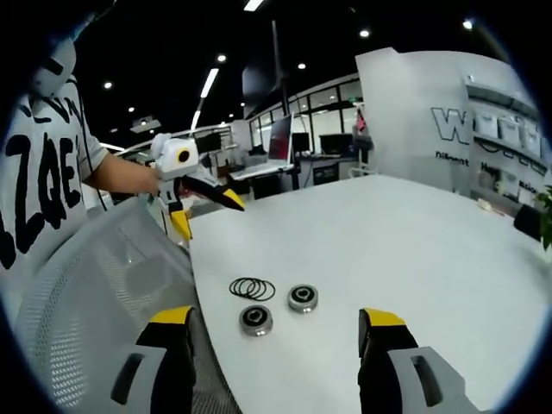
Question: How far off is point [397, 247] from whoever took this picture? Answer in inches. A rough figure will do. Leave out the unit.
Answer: 12

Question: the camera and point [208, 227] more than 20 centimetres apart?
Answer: yes

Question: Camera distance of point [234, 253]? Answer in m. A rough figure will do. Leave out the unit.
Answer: 0.36

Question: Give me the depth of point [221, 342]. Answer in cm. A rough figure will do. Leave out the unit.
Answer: 18

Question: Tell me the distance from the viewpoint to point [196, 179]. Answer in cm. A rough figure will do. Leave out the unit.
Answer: 30

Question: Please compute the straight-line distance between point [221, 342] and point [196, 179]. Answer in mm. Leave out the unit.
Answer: 262

